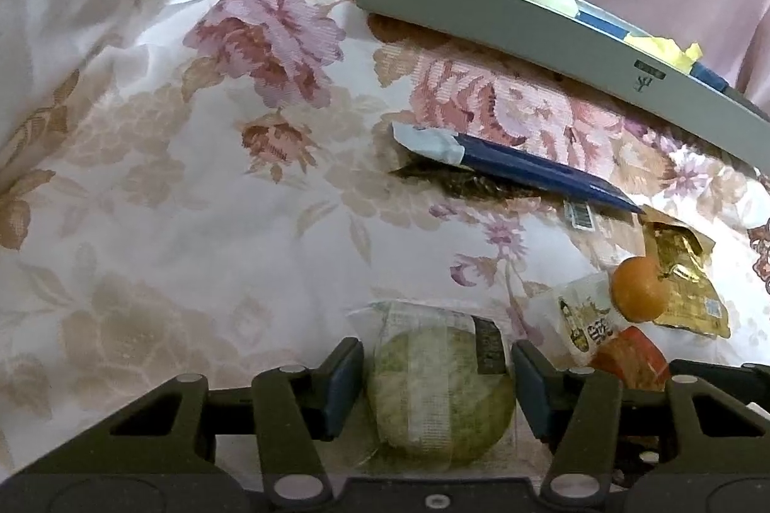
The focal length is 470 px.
toward the round green pastry, the camera-relative depth direction for the grey tray @ (559,40): closer
Horizontal move in the image needed to bring the grey tray @ (559,40) to the round green pastry: left.
Toward the grey tray @ (559,40), the round green pastry must move in the image in this vertical direction: up.
